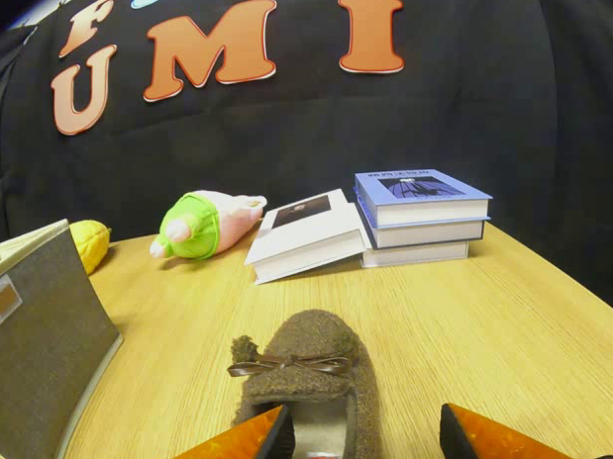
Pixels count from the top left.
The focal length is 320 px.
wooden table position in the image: [516, 344]
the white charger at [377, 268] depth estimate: Not in the image
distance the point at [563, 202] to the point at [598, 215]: 12 cm
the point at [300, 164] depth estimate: 80 cm
